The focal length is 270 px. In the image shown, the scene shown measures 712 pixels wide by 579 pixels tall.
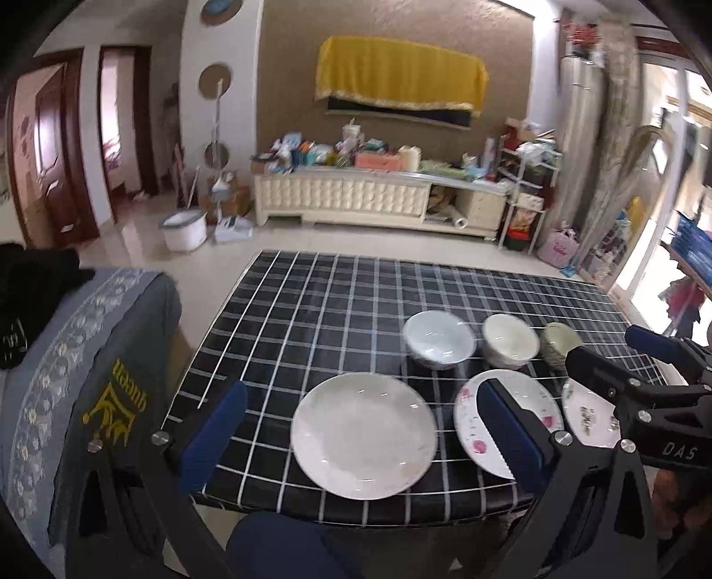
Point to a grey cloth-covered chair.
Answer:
(89, 356)

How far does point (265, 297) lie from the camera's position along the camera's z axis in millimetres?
536

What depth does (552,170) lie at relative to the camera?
1420mm

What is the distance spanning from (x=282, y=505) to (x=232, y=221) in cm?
177.0

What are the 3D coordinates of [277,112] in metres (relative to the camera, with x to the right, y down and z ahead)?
(-0.606, -1.347, 1.579)

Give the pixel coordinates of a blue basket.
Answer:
(694, 250)

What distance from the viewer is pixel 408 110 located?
153.0 centimetres

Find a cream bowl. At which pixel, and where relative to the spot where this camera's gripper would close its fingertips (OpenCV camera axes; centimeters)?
(511, 341), offset (28.4, 4.6, 32.5)

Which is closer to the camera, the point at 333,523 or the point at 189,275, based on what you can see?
the point at 333,523

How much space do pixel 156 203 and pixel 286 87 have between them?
1.941 meters

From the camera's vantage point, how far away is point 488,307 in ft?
1.852

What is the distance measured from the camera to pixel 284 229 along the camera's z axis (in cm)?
174.8

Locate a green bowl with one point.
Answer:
(559, 341)

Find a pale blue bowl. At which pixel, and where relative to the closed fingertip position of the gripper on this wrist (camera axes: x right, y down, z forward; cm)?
(438, 339), offset (13.3, 3.5, 31.8)

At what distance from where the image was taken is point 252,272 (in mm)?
598

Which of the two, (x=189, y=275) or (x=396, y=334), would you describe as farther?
(x=189, y=275)

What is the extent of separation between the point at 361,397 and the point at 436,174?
1639 mm

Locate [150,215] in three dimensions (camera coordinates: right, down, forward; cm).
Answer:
(-207.2, -81.2, 199.5)

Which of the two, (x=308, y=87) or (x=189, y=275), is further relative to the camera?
(x=308, y=87)

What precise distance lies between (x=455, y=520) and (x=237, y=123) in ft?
7.615

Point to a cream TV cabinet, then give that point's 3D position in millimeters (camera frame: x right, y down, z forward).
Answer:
(356,196), at (-27, -654, 1670)

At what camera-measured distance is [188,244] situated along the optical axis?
1.420 m

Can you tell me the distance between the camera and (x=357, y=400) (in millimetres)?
359
